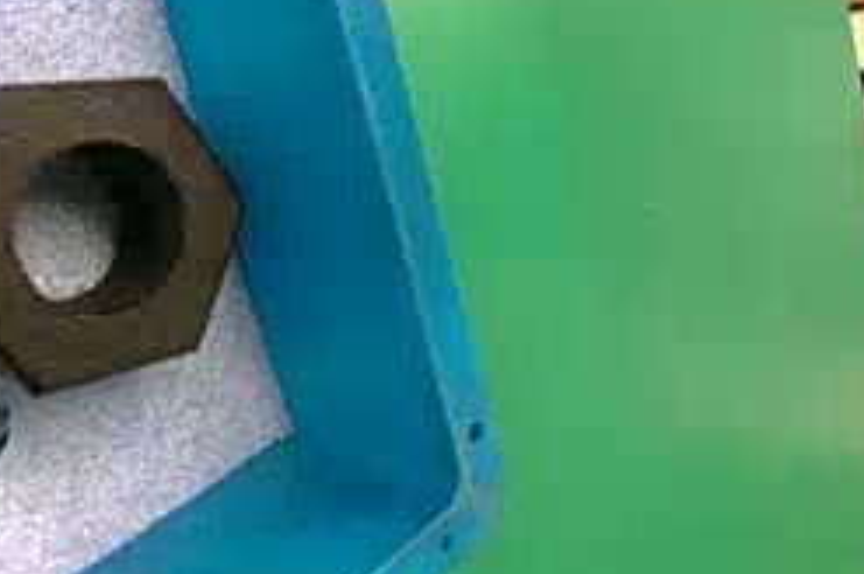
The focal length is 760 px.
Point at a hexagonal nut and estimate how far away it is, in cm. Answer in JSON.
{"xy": [110, 124], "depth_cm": 23.2}
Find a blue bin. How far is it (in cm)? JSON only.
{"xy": [351, 512], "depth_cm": 26.0}
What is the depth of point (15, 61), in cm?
24.7
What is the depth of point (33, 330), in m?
0.208
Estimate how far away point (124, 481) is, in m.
0.266
